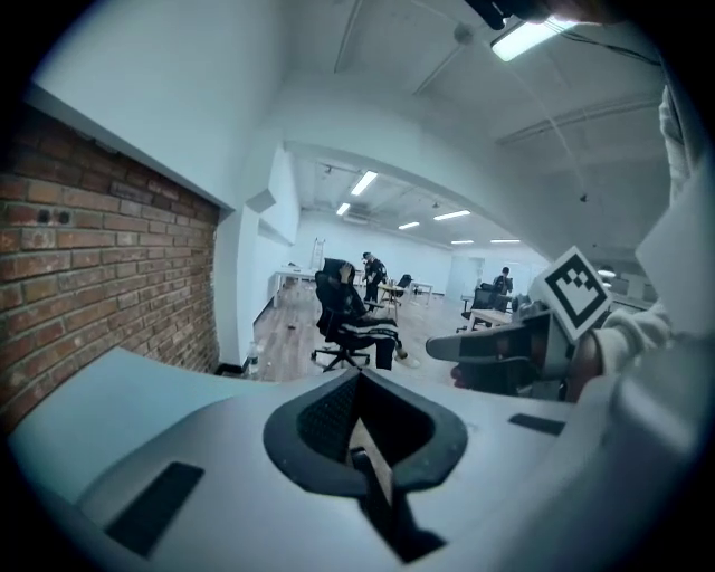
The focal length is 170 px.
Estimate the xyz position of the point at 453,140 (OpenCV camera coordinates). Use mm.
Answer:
(1207, -1812, 1539)

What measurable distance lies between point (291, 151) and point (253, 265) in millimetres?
1177

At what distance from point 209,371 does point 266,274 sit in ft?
7.099

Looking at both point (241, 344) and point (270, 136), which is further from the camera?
point (241, 344)

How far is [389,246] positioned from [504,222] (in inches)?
150.33

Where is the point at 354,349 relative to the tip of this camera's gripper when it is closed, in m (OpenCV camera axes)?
(-0.018, 0.539, 1.411)

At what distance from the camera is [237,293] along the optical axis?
120.2cm

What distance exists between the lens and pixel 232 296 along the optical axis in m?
1.184

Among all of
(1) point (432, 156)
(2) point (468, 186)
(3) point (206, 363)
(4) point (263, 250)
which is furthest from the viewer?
(4) point (263, 250)

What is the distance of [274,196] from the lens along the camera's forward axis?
1.307 metres

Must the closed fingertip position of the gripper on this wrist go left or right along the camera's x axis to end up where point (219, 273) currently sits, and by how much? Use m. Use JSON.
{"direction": "left", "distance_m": 1.079}

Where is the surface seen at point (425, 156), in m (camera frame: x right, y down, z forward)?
(0.753, -1.404, 1.503)

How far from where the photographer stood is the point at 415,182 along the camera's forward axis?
1.692m

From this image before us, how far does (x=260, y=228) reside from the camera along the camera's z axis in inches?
86.84

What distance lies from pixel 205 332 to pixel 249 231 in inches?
35.51

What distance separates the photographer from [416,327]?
3.416m

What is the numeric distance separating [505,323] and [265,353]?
284.8cm

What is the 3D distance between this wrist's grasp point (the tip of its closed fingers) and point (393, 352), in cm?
163.7

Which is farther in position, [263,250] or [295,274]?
[295,274]

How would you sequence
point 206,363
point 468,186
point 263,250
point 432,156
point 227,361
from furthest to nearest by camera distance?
1. point 263,250
2. point 468,186
3. point 432,156
4. point 227,361
5. point 206,363

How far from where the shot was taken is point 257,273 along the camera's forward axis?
2.380 metres

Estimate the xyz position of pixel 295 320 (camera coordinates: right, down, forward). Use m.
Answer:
(-1.069, 0.610, 2.875)

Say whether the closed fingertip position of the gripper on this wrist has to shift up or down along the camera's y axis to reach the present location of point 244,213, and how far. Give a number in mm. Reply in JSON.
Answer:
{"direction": "up", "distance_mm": 616}

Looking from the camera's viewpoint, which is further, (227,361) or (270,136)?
(227,361)

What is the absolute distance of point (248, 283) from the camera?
56.14 inches

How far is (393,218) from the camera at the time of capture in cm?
534.2

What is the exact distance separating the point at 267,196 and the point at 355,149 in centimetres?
90.6
